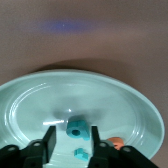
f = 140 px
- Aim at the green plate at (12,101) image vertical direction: up
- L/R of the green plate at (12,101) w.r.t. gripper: left
